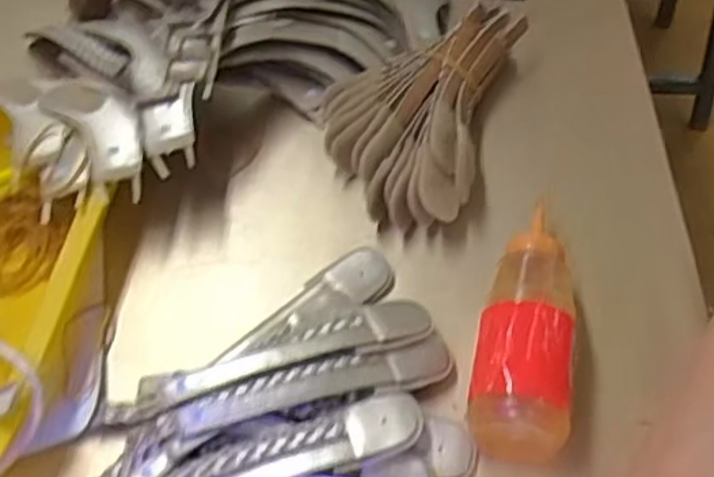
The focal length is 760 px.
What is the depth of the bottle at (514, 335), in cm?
40.5
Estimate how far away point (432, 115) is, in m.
0.49
